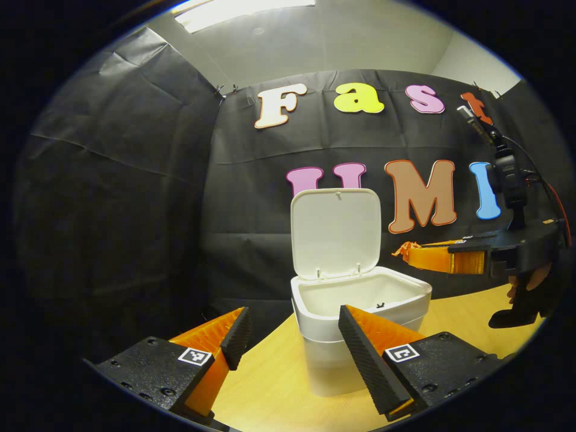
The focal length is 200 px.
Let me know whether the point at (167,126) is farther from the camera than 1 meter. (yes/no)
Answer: no
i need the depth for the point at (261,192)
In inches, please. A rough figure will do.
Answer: 31 inches
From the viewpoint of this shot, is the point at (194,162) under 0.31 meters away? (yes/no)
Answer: no
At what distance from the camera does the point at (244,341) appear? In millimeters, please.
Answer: 109 millimeters
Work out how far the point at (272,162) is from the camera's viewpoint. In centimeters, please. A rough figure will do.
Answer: 77 centimeters
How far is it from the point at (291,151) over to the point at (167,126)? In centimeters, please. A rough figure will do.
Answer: 52 centimeters
